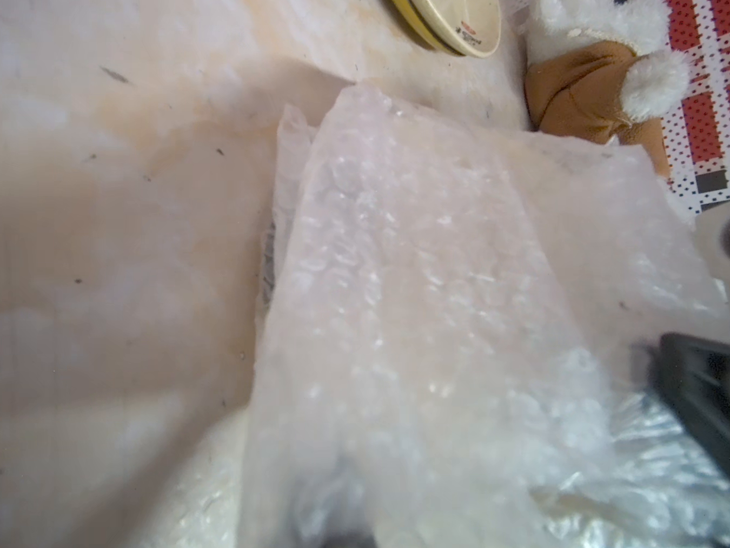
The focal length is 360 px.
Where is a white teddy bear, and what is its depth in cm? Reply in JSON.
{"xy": [607, 79], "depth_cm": 30.3}
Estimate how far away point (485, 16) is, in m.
0.261
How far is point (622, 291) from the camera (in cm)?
10.8
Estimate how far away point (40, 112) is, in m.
0.088
